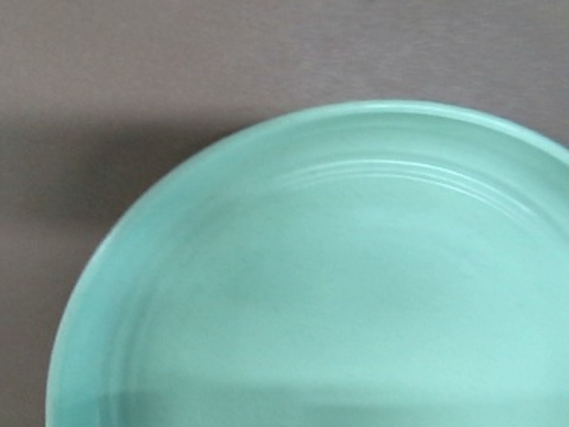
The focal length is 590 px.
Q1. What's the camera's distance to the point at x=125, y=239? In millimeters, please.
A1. 164 mm

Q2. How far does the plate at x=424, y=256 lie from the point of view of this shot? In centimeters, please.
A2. 18.3 cm

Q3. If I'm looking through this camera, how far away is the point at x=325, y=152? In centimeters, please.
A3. 17.1 cm

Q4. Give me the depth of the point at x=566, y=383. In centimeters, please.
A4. 18.6 cm

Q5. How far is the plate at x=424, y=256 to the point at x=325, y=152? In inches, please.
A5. 1.8 in

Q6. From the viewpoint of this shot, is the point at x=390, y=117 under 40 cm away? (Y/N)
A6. Y

